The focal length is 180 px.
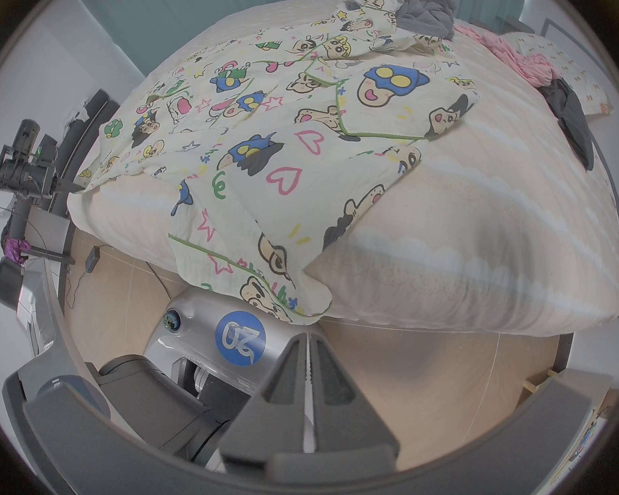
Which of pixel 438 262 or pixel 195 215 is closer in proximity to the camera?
pixel 438 262

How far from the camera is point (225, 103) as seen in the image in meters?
0.151

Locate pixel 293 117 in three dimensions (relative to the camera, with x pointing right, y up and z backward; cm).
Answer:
(-1.3, 11.3, -13.2)

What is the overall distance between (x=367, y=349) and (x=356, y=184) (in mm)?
531

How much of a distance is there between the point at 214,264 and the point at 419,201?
6.52 inches

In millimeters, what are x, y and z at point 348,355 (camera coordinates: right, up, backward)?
(121, -328, -483)

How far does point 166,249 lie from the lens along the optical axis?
15.1 cm

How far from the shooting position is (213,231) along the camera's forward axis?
130 mm

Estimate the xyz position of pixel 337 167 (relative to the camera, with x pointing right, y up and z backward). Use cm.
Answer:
(2.0, 5.8, -12.0)

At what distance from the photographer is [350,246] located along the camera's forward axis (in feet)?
0.371

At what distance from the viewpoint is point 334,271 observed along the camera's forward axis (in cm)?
11.5

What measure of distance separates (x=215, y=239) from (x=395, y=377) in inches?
24.56

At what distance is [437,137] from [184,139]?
0.847ft

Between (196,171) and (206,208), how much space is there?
0.045m

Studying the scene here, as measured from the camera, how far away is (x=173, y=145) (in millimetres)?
155

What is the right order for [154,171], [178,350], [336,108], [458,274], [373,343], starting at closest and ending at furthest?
1. [458,274]
2. [336,108]
3. [154,171]
4. [178,350]
5. [373,343]

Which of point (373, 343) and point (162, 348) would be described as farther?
point (373, 343)

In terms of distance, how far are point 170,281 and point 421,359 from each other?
3.164 feet

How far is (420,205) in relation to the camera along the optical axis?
0.359ft

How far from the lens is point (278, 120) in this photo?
135 mm

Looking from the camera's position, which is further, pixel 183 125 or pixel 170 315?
pixel 170 315

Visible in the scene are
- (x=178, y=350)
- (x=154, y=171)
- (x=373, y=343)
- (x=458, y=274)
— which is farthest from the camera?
(x=373, y=343)

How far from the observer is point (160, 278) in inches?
23.76
